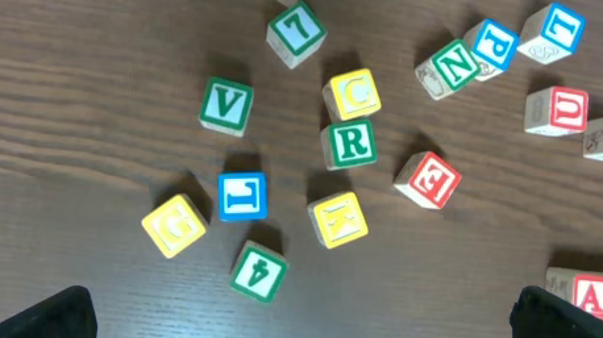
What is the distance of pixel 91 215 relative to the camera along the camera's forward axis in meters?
0.293

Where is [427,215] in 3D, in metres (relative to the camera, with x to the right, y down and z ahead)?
(0.095, 0.035, 0.325)

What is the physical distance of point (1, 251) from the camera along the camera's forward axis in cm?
28.4

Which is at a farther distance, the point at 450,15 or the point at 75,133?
the point at 450,15

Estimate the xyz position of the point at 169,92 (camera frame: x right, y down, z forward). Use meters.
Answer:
(-0.095, -0.055, 0.305)

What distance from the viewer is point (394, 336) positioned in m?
0.317

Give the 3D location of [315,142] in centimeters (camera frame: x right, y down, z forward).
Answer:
(1.0, -2.0, 31.7)

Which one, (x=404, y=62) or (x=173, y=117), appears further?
(x=404, y=62)

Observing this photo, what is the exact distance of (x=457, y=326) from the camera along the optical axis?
12.75 inches

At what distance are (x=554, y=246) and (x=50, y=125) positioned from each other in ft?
1.273

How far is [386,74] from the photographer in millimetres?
327

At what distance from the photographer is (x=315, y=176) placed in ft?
1.035

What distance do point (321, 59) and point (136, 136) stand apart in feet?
0.478

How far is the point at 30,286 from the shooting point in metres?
0.285

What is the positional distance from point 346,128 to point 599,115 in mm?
224

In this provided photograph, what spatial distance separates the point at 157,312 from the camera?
0.969 feet

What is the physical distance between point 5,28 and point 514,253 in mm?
408

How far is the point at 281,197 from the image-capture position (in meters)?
0.311

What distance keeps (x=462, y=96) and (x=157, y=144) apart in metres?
0.234

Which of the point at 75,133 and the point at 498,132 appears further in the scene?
the point at 498,132

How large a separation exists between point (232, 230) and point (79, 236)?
0.104 m
